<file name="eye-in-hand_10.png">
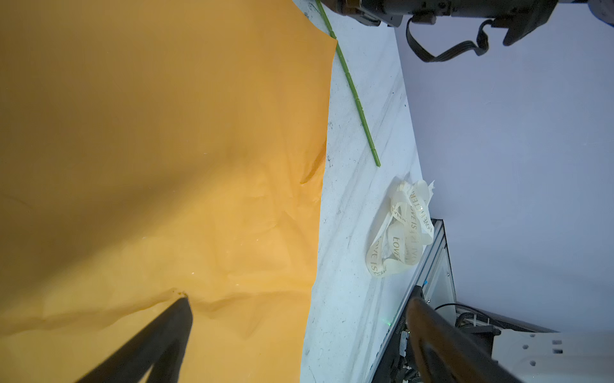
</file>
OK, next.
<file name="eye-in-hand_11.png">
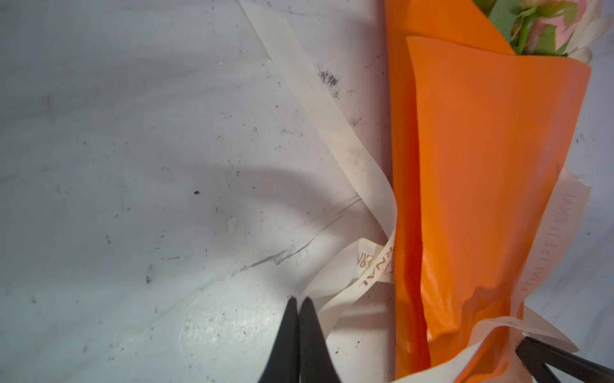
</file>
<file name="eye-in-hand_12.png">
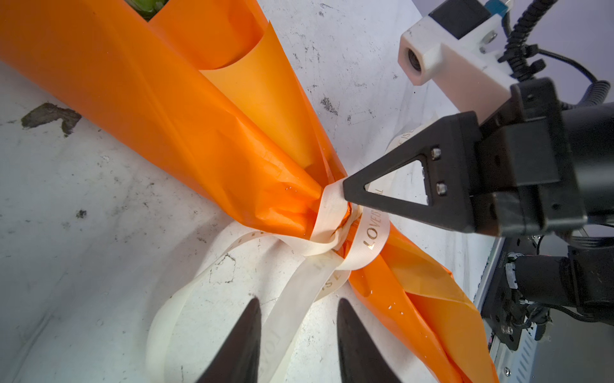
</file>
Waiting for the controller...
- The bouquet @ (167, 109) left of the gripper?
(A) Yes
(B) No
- A
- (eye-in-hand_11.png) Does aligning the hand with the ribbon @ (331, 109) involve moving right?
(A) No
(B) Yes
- B
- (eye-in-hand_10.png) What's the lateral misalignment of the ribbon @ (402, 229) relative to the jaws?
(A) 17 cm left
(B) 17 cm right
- B
